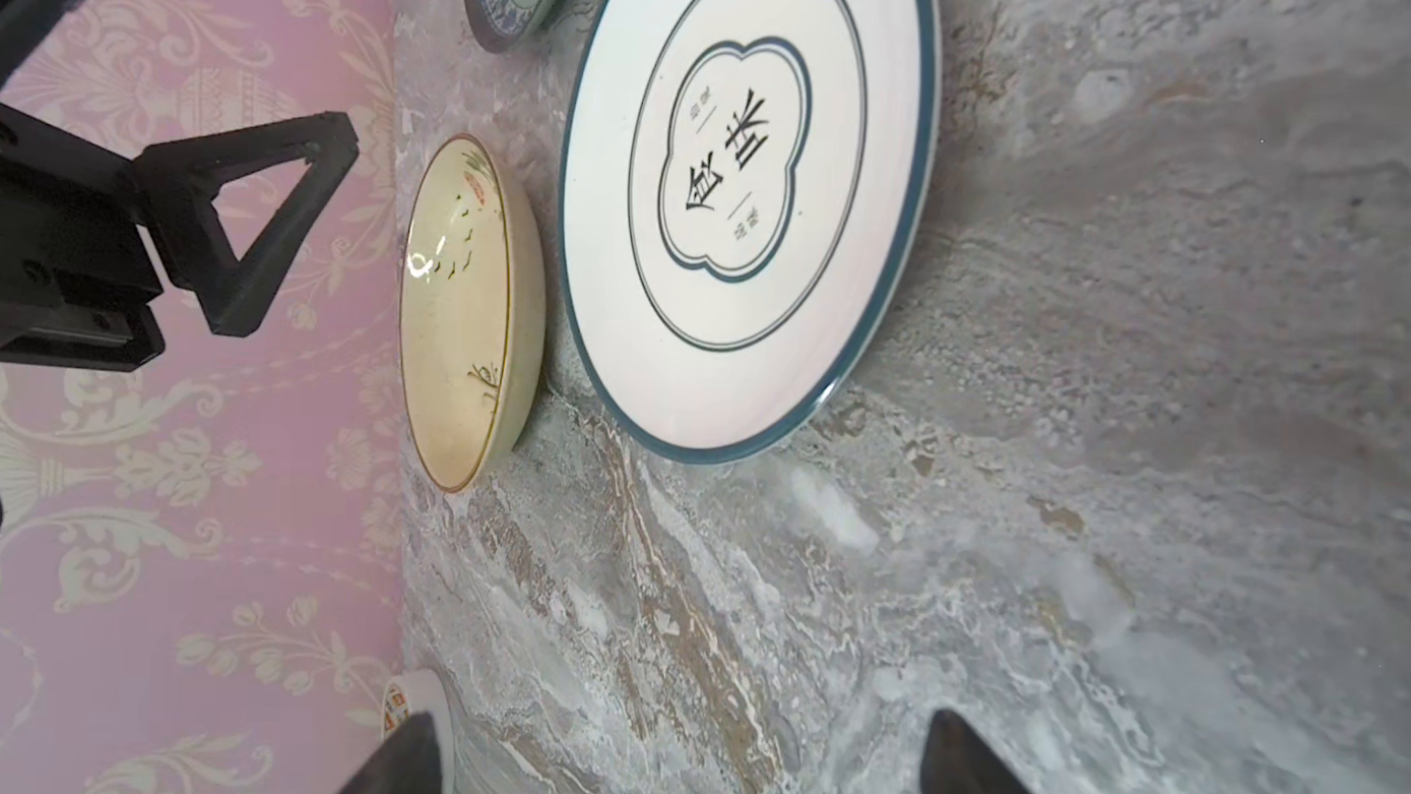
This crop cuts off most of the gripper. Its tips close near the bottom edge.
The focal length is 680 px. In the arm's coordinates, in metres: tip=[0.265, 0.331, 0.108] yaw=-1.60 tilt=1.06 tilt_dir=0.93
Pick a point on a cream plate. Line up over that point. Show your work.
Cream plate: pixel (470, 281)
Where the gripper would land: (1039, 632)
Gap right in the image ~ -0.333 m
Gap up in the image ~ 0.115 m
Image right, in the arm's axes = (cos(yaw), sin(yaw)) = (cos(-1.60), sin(-1.60)) = (-0.029, -1.000)
Image up, in the arm's axes = (-sin(yaw), cos(yaw)) = (1.000, -0.029)
Move = gap right * image right + gap up * image up = -0.333 * (-0.029, -1.000) + 0.115 * (1.000, -0.029) = (0.125, 0.330) m
Target = tip + move = (0.265, 0.331) + (0.125, 0.330) = (0.390, 0.661) m
Distance to move = sqrt(0.125**2 + 0.330**2) = 0.353 m
Lined up before the move (within 0.02 m)? 0.353 >= 0.02, so no
